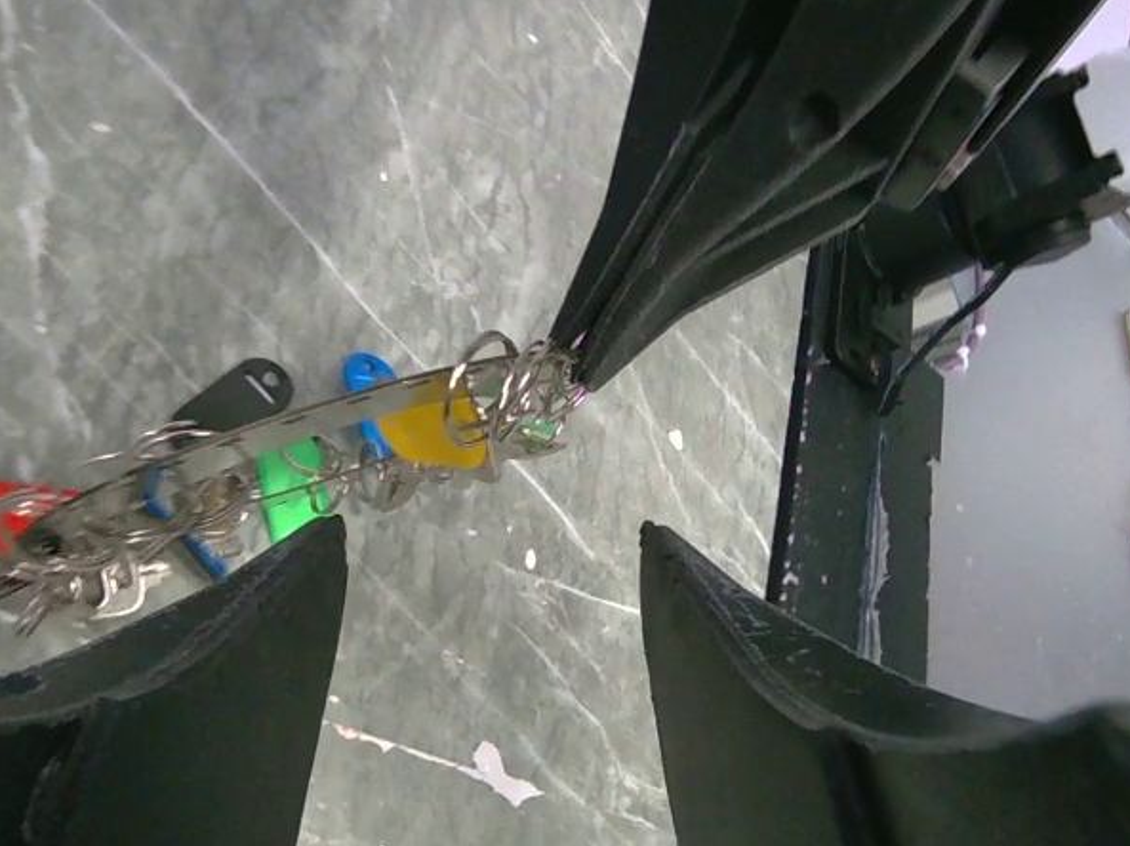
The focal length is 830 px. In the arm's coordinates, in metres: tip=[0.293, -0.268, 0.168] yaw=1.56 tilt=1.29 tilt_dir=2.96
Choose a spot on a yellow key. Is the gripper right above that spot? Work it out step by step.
Yellow key: pixel (420, 441)
Spot straight below the gripper: (271, 615)
Offset right in the picture: about 0.000 m
Offset up in the picture: about 0.027 m
Picture right, in the arm's axes = (cos(yaw), sin(yaw)) = (cos(1.56), sin(1.56)) = (0.011, 1.000)
Picture up, in the arm's axes = (-sin(yaw), cos(yaw)) = (-1.000, 0.011)
Move = offset right * picture right + offset up * picture up = 0.000 * (0.011, 1.000) + 0.027 * (-1.000, 0.011) = (-0.027, 0.000) m
New position = tip + move = (0.293, -0.268) + (-0.027, 0.000) = (0.266, -0.268) m
Length of the move = sqrt((-0.027)^2 + 0.000^2) = 0.027 m
Lined up (within 0.02 m)? 0.027 >= 0.02, so no
